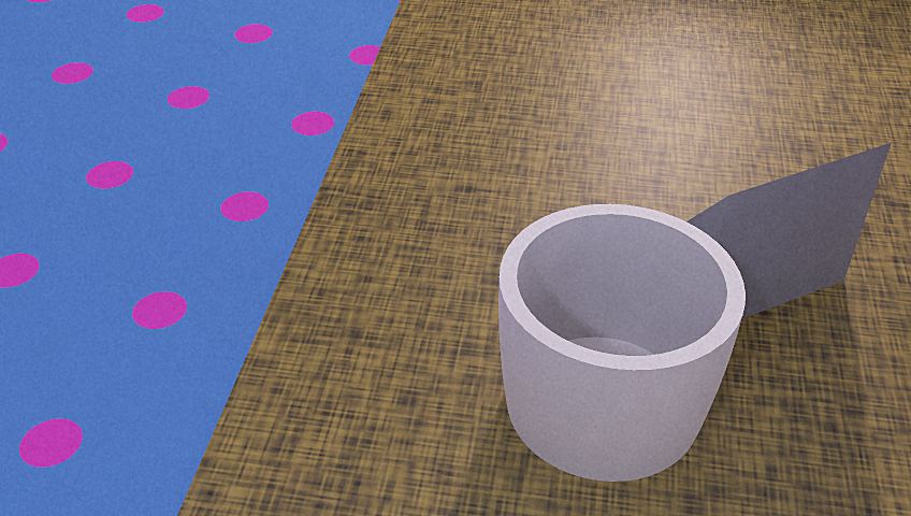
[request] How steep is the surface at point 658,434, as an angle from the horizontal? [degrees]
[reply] 85
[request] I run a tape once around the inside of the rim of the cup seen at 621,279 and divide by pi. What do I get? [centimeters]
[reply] 5
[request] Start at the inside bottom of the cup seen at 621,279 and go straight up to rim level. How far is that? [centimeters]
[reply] 5
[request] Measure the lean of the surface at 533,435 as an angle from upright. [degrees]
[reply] 7
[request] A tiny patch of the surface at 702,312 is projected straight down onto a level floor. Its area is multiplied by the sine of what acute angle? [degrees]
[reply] 3
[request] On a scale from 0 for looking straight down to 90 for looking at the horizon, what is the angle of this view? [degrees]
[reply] 49
